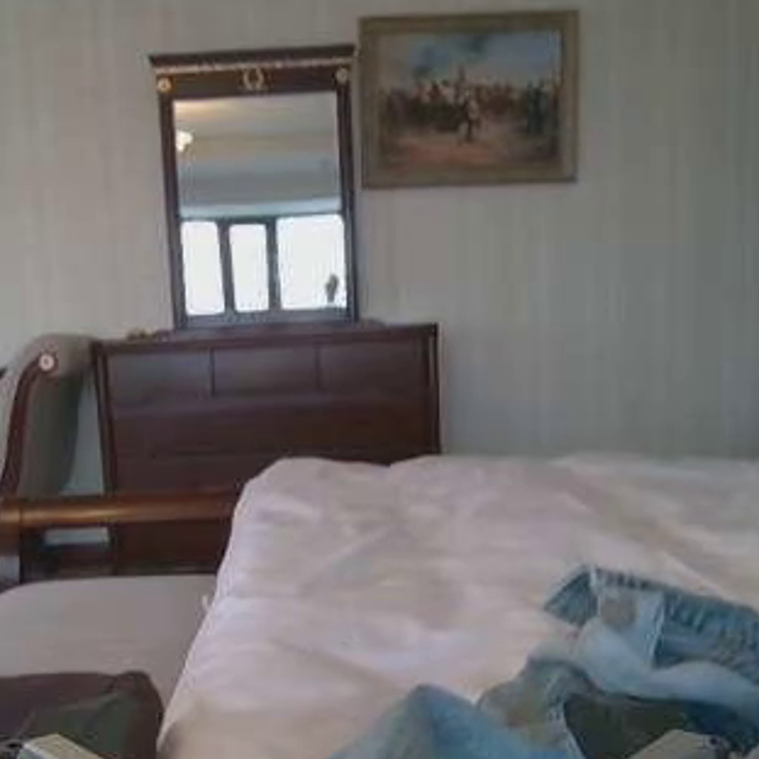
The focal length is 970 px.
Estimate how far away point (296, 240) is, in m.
3.60
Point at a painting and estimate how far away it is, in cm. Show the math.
Location: (469, 93)
Edges: (365, 102), (575, 96)
Size in the image = sqrt((575 - 365)**2 + (102 - 96)**2) = 210 px
Real size ~ 77.8 cm
Distance = focal length * real size / size in the image = 970 * 77.8 / 210 = 359.4 cm
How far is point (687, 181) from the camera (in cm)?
360.2
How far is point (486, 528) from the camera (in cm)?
116.7
